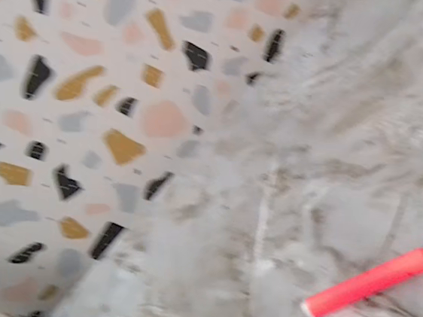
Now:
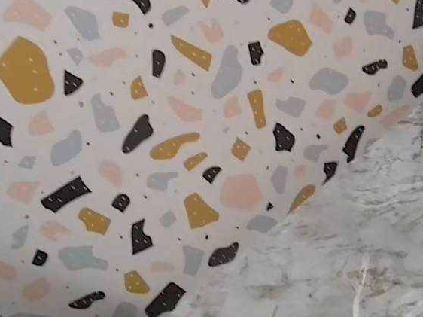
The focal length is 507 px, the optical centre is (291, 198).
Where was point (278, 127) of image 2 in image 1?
[188, 46]
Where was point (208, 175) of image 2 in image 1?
[123, 107]
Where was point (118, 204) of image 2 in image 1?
[34, 153]
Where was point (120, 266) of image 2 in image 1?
[52, 214]
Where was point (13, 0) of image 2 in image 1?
out of view
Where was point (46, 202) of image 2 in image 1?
out of view
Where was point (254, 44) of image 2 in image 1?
out of view
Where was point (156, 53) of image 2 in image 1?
out of view
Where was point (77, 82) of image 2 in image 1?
out of view
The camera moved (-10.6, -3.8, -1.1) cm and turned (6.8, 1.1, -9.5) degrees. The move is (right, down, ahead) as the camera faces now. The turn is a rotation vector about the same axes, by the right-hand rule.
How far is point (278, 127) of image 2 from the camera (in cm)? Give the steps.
Same point in image 1: (188, 46)
Lens distortion: small, but non-square pixels can throw off triangulation
Depth by eye ~ 70.8 cm
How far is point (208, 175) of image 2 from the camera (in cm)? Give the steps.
Same point in image 1: (123, 107)
Lens distortion: small, but non-square pixels can throw off triangulation
Depth by eye ~ 68.2 cm
